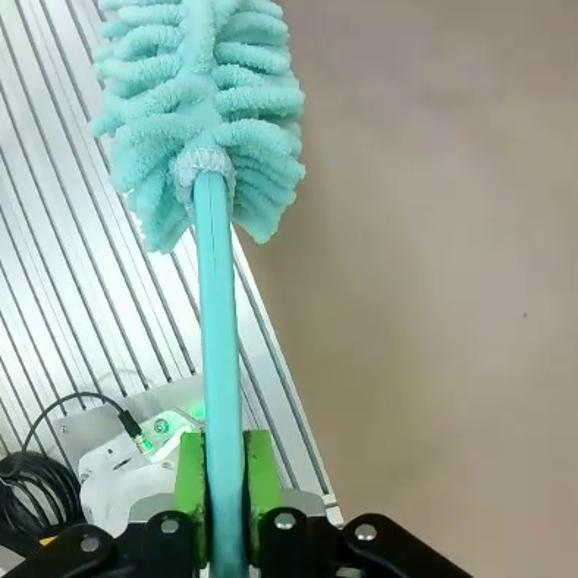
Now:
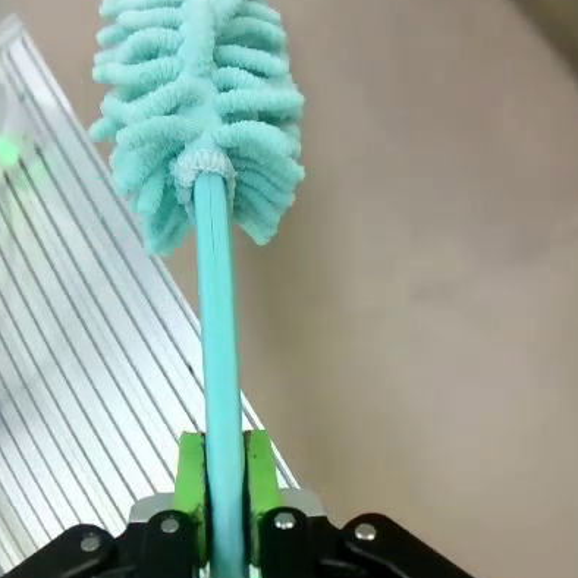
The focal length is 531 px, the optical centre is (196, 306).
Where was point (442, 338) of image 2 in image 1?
[449, 155]
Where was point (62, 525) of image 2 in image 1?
[3, 322]
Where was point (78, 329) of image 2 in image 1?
[48, 106]
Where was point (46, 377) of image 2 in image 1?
[6, 156]
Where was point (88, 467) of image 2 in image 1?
[37, 258]
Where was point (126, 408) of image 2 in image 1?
[86, 196]
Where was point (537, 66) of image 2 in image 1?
out of view
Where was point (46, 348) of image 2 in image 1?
[11, 125]
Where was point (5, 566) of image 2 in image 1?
out of view
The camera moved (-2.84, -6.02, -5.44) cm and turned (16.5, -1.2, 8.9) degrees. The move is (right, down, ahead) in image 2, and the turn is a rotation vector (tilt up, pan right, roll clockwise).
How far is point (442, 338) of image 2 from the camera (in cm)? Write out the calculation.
In image 1: (449, 155)
Lens distortion: too large to triangulate
Depth by eye: about 39.9 cm
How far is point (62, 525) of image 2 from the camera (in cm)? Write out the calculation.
In image 1: (3, 322)
Lens distortion: too large to triangulate
Depth by eye: about 65.5 cm
